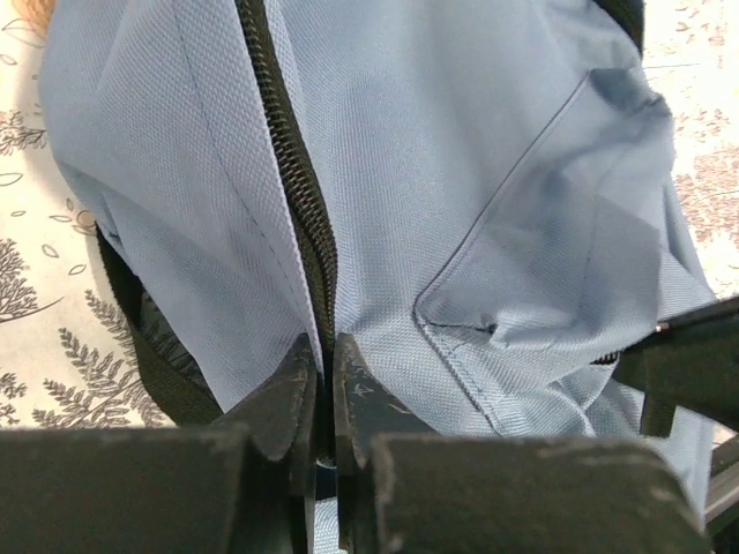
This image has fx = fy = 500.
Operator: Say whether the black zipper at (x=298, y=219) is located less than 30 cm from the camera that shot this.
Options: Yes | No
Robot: Yes
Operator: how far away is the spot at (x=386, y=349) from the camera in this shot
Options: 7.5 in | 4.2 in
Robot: 7.5 in
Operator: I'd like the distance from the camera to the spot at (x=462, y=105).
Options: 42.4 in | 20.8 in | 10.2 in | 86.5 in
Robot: 10.2 in
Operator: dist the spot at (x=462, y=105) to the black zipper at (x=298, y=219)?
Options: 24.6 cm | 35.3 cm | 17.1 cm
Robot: 17.1 cm
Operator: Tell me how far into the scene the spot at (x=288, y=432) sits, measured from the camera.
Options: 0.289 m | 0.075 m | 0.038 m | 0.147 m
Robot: 0.075 m
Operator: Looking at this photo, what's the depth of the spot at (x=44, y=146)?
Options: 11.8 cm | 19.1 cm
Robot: 19.1 cm
